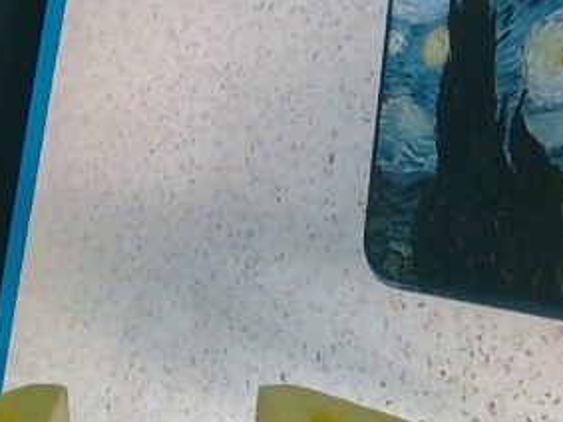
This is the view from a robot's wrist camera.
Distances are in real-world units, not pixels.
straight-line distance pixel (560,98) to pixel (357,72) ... 176 mm.
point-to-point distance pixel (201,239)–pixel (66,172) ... 227 mm.
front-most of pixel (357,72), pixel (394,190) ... Pixel (394,190).
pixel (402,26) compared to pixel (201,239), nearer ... Pixel (402,26).
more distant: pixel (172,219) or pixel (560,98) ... Pixel (172,219).
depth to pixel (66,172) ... 629 mm.
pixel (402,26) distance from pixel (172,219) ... 271 mm.
